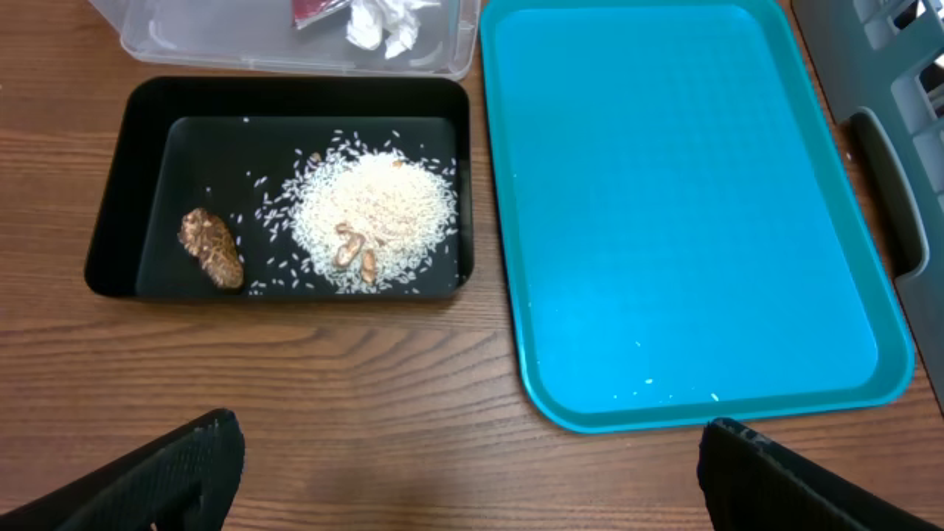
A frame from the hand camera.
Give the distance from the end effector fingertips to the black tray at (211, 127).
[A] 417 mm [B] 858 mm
[A]
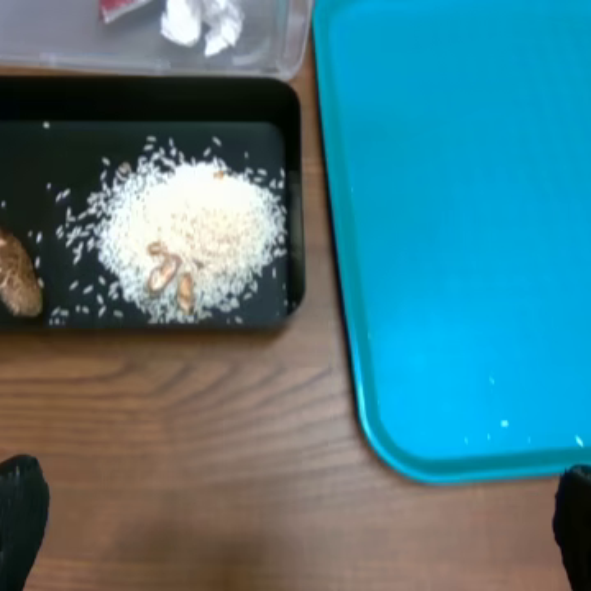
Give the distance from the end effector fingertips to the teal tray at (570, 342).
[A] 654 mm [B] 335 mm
[B]
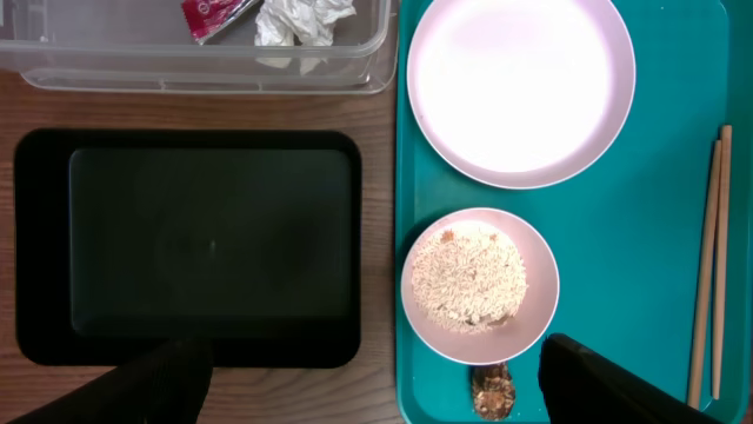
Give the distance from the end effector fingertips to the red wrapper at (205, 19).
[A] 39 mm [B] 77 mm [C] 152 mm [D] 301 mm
[D]
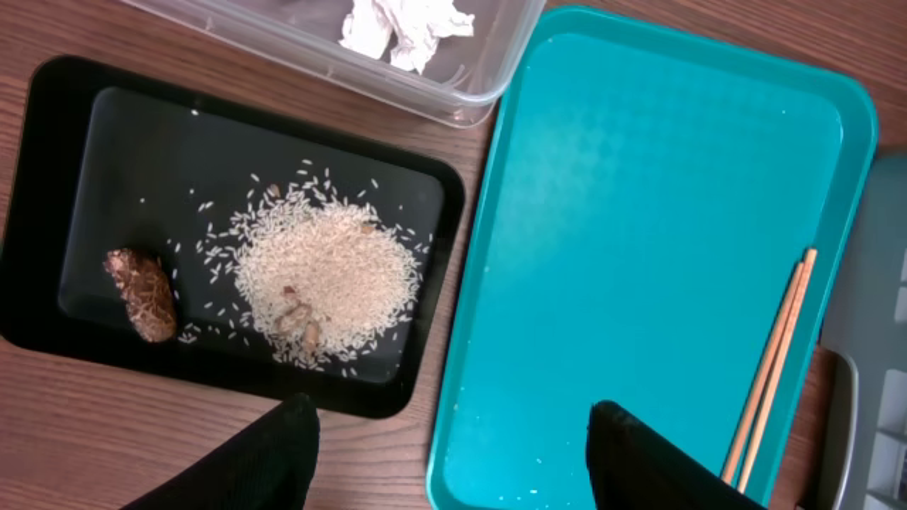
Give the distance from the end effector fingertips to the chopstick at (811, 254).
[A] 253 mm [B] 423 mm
[B]
